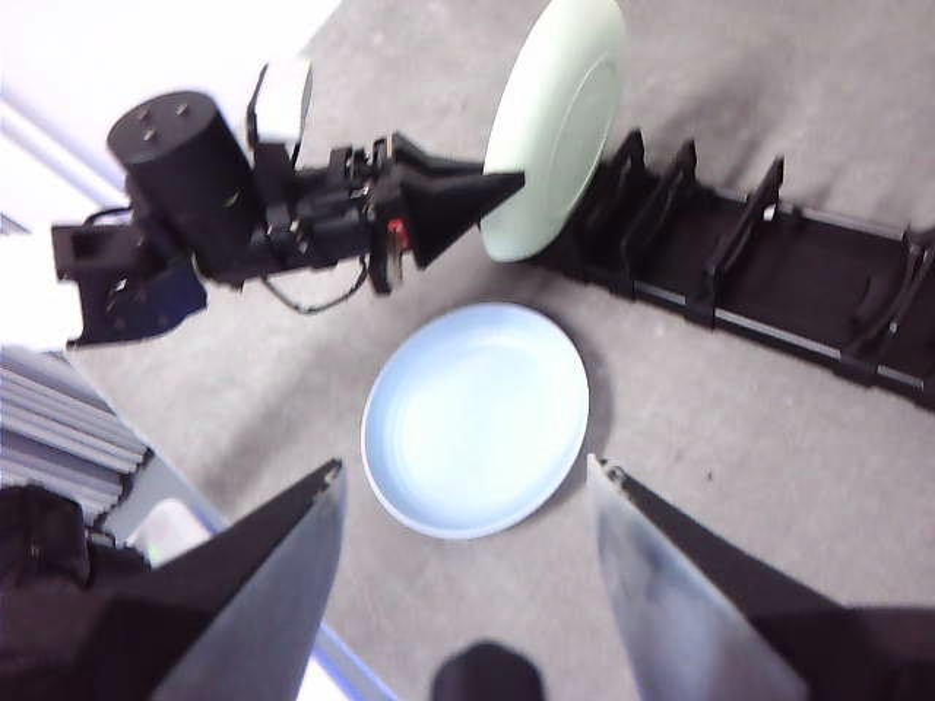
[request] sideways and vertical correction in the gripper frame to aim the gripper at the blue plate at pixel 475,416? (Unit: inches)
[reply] You'd move 0.1 inches left and 7.2 inches down.
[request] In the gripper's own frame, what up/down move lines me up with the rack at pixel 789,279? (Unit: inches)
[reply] It's 2.3 inches down in the gripper's frame.
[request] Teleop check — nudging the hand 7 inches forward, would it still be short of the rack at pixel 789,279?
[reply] Yes
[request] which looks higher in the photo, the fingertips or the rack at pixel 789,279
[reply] In the photo, the rack at pixel 789,279 appears higher than the fingertips.
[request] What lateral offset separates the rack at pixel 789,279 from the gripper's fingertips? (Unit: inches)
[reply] 9.1 inches right, more or less.
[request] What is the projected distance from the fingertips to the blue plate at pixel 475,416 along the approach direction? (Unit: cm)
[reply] Looks like 39.0 centimetres.
